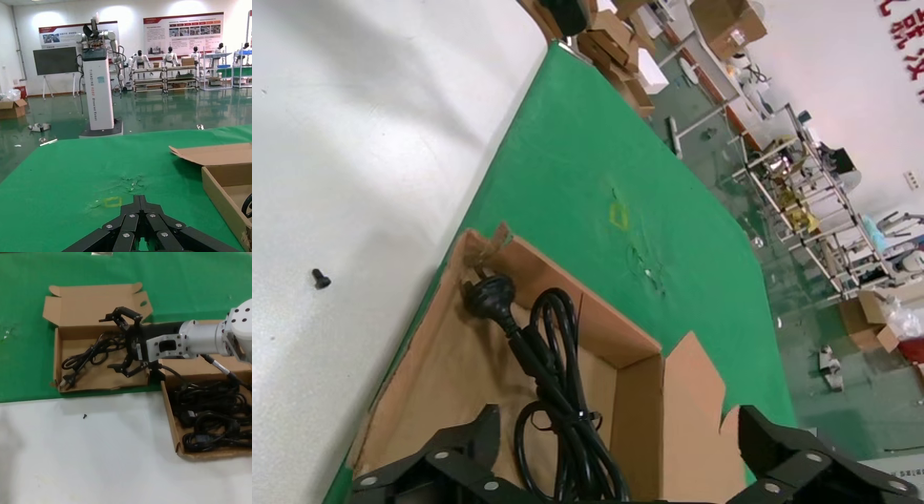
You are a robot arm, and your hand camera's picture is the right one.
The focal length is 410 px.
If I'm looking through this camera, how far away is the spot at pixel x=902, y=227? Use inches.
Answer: I'd say 190.1 in.
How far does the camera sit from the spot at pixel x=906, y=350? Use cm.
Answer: The camera is 530.2 cm from the spot at pixel x=906, y=350.
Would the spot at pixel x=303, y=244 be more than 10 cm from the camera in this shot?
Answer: Yep
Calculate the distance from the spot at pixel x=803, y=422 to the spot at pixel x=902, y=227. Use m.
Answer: My estimate is 3.440 m.
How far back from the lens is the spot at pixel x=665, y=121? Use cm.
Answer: It's 345.4 cm away.
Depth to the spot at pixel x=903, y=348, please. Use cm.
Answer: Approximately 529.2 cm.
